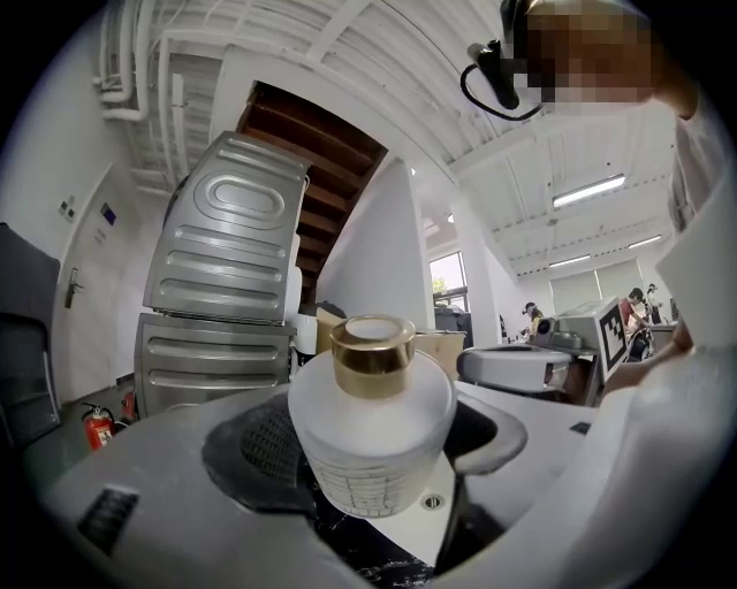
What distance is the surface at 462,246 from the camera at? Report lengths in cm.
Relative to the camera, the surface at 462,246 sits at a depth of 175.5 centimetres.

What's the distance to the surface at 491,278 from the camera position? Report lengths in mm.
Measured from the camera, the surface at 491,278 is 1514 millimetres away.

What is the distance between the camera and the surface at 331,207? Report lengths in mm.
From where the picture was taken, the surface at 331,207 is about 1687 millimetres away.

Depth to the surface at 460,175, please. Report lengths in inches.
The surface at 460,175 appears at a camera distance of 63.2 inches.

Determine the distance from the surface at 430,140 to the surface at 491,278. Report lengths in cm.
The distance separating the surface at 430,140 and the surface at 491,278 is roughly 153.0 centimetres.

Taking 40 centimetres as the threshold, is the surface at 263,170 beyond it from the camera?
Yes

